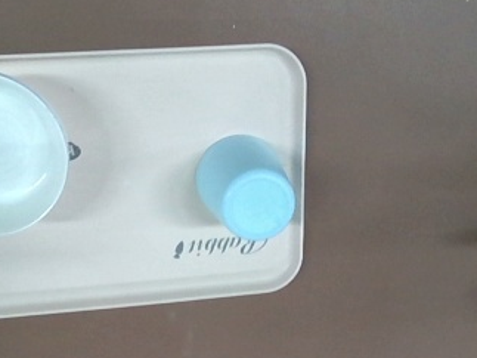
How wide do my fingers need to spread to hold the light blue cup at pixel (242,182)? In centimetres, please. 6.4
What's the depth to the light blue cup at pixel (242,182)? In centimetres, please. 40.9
